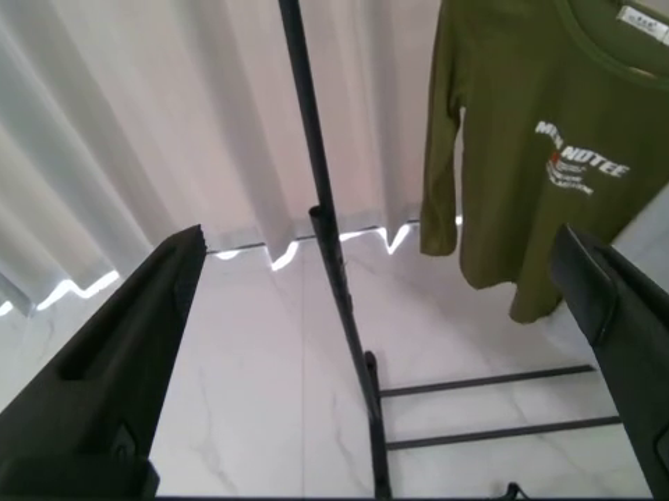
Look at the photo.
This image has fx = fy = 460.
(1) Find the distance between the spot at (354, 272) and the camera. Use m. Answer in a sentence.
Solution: It's about 1.55 m away.
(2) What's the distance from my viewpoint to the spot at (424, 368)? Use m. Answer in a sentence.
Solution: It's 1.27 m away.
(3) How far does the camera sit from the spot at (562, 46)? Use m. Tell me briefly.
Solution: Roughly 0.52 m.
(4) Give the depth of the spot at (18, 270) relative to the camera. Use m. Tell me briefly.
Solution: Roughly 1.57 m.
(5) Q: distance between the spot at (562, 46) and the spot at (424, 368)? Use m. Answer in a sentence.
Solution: It comes to 0.95 m.
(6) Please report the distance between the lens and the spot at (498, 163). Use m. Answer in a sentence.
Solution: It's roughly 0.67 m from the lens.
